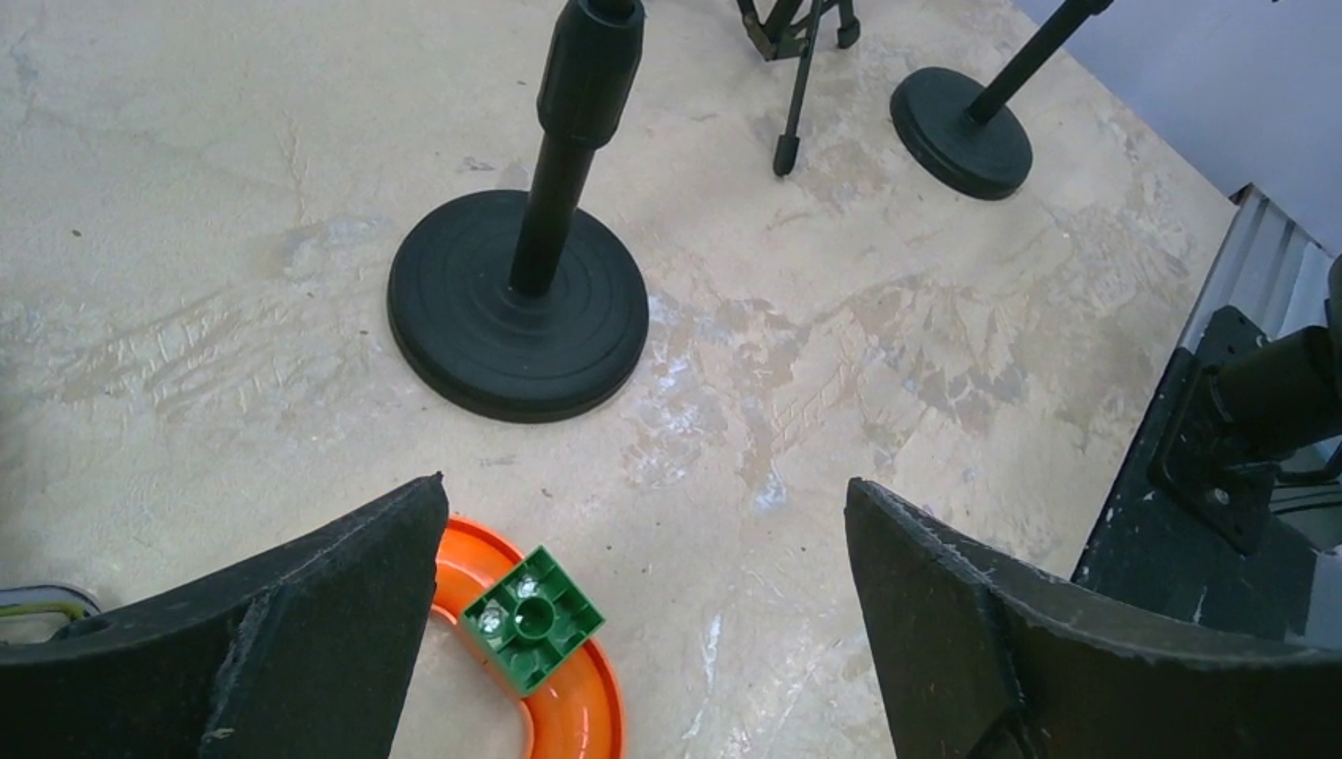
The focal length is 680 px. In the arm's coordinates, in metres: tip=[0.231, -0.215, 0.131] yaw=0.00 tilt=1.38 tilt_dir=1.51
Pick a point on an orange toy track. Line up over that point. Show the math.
Orange toy track: at (570, 710)
Where the gripper would land: (572, 586)
Error right in the image ≈ 0.007 m
Error up in the image ≈ -0.035 m
Image right, in the arm's axes = (cos(yaw), sin(yaw)) = (cos(0.00), sin(0.00)) = (1.000, 0.000)
Image up, in the arm's axes = (-sin(yaw), cos(yaw)) = (0.000, 1.000)
Move = error right * image right + error up * image up = 0.007 * (1.000, 0.000) + (-0.035) * (0.000, 1.000) = (0.007, -0.035) m
Goal = tip + move = (0.231, -0.215) + (0.007, -0.035) = (0.238, -0.250) m
Distance to move = sqrt(0.007^2 + (-0.035)^2) = 0.036 m
Lined up already (within 0.02 m)? 0.036 >= 0.02, so no
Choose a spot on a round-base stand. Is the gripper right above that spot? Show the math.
Round-base stand: at (524, 356)
Where the gripper would land: (572, 586)
Error right in the image ≈ -0.023 m
Error up in the image ≈ 0.092 m
Image right, in the arm's axes = (cos(yaw), sin(yaw)) = (cos(0.00), sin(0.00)) = (1.000, 0.000)
Image up, in the arm's axes = (-sin(yaw), cos(yaw)) = (0.000, 1.000)
Move = error right * image right + error up * image up = -0.023 * (1.000, 0.000) + 0.092 * (0.000, 1.000) = (-0.023, 0.092) m
Goal = tip + move = (0.231, -0.215) + (-0.023, 0.092) = (0.208, -0.123) m
Distance to move = sqrt((-0.023)^2 + 0.092^2) = 0.095 m
Lined up (within 0.02 m)? 0.095 >= 0.02, so no
